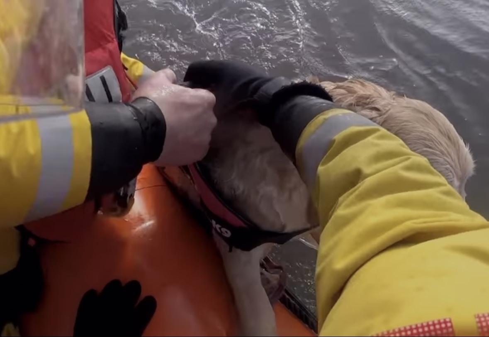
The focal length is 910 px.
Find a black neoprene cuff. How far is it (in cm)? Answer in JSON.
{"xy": [150, 126], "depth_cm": 131.1}
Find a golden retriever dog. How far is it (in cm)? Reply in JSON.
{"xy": [288, 194], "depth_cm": 166.2}
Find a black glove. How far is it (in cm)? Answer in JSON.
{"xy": [246, 87], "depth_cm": 146.0}
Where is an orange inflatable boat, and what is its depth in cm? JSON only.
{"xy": [144, 260], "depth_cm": 151.7}
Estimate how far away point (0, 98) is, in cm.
124.2
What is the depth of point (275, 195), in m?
1.662
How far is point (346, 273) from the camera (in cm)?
107.6
